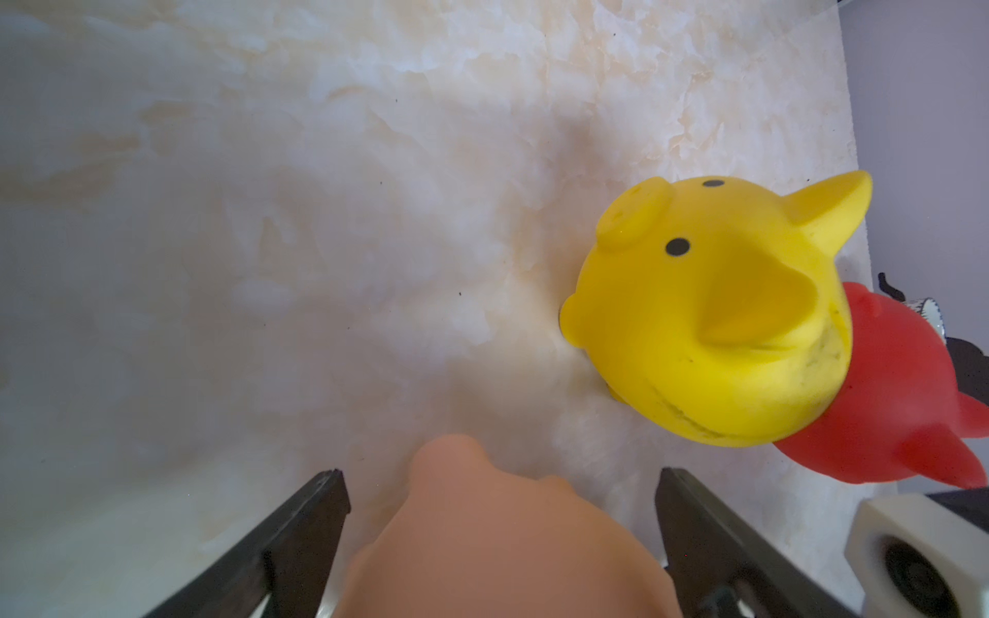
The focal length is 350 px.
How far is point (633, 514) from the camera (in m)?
0.21
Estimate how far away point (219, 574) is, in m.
0.06
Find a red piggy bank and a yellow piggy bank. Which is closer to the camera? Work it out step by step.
Red piggy bank: at (891, 430), depth ~ 19.0 cm
Yellow piggy bank: at (705, 312), depth ~ 11.3 cm
Compare the depths: 11.3 < 19.0
Closer to the camera: yellow piggy bank
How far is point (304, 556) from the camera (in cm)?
7.9
